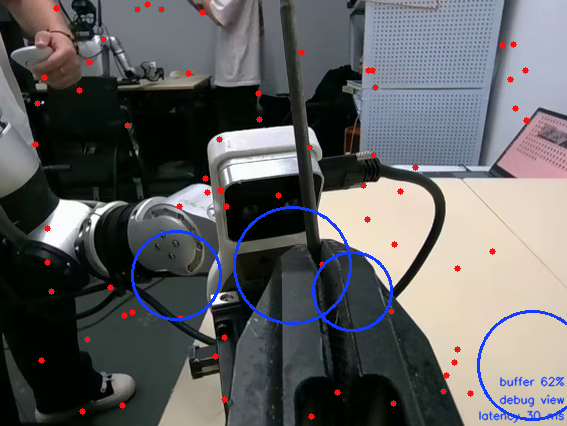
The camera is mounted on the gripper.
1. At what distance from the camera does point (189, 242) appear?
About 27 cm.
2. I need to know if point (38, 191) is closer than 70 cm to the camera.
yes
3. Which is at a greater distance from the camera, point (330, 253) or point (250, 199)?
I think point (250, 199).
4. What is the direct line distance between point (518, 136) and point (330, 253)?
Roughly 139 cm in a straight line.
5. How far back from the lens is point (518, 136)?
Depth: 124 cm.
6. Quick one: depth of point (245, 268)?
Maybe 18 cm.
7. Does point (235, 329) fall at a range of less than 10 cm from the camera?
no
